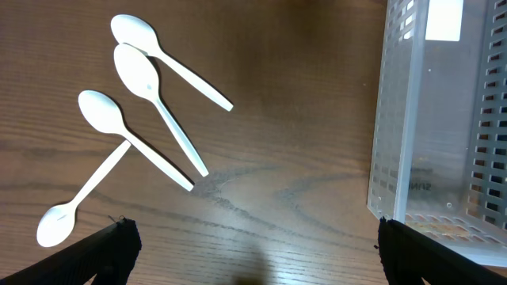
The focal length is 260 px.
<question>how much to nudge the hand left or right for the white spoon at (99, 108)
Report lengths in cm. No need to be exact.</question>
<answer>18 centimeters left</answer>
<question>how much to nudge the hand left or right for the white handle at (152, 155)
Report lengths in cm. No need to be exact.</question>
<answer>12 centimeters left</answer>
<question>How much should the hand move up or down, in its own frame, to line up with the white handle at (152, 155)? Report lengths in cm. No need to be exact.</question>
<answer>7 centimeters down</answer>
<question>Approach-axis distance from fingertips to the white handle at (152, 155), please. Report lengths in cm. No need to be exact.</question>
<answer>18 centimeters</answer>
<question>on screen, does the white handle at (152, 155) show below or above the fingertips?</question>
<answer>above</answer>
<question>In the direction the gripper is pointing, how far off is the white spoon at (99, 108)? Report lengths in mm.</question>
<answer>206 millimeters</answer>
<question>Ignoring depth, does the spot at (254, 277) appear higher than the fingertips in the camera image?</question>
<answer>no</answer>
